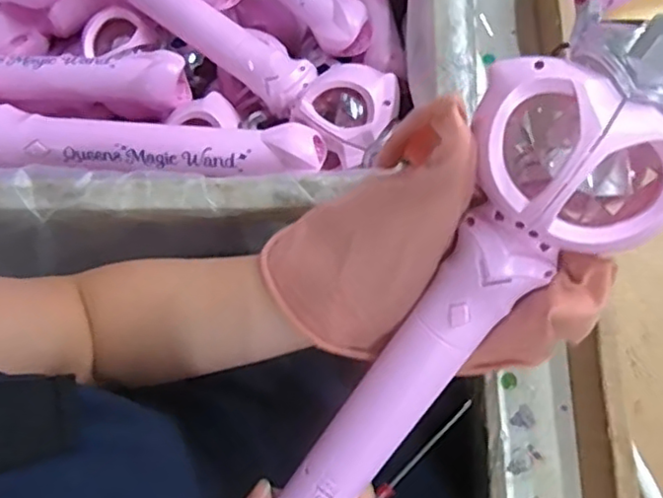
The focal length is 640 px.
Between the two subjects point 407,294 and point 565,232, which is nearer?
point 565,232

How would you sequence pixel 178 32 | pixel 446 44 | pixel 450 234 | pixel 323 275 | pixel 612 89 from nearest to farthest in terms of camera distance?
pixel 612 89, pixel 450 234, pixel 323 275, pixel 446 44, pixel 178 32

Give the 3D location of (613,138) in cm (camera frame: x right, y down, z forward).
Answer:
(11.2, -4.5, 25.4)

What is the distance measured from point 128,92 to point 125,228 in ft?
0.43

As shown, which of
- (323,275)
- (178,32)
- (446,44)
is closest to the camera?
(323,275)

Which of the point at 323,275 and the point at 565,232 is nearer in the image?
the point at 565,232

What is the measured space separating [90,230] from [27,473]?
0.25 m

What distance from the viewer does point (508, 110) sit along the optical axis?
27.6 centimetres

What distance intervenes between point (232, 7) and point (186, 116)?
5.42 inches

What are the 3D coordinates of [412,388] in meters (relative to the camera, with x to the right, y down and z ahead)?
(0.042, 0.071, 0.335)

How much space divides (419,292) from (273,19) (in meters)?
0.37

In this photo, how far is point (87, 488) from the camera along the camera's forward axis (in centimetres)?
26.2

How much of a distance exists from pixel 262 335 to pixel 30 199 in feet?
0.66

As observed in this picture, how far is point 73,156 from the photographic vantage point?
482mm

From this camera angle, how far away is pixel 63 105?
21.17 inches

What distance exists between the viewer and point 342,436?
358mm

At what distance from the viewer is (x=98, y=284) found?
0.40m

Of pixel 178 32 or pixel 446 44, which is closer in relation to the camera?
pixel 446 44

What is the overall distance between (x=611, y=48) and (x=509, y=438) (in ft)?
0.84

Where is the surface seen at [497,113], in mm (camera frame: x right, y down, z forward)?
(72, -59, 276)

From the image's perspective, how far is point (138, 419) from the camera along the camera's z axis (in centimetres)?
31.7

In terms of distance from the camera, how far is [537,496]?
41.0 centimetres

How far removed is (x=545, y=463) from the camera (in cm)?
41.4
